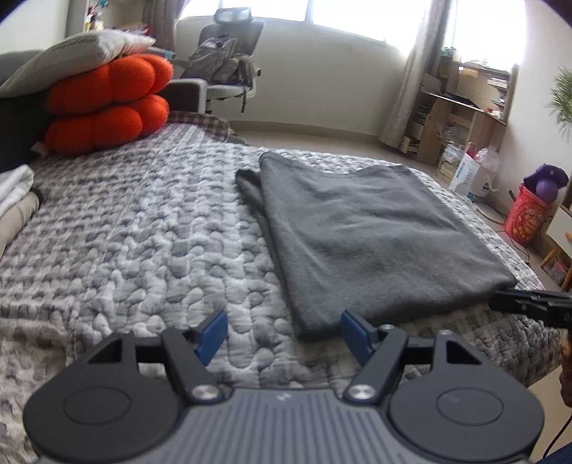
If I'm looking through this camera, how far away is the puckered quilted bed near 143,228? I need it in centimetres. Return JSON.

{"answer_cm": 25.0}

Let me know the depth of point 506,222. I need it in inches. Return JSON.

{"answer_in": 54.2}

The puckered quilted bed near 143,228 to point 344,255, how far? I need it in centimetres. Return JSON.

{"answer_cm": 20.3}

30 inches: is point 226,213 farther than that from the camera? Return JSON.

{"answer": false}

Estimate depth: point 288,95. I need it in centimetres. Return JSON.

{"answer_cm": 212.3}

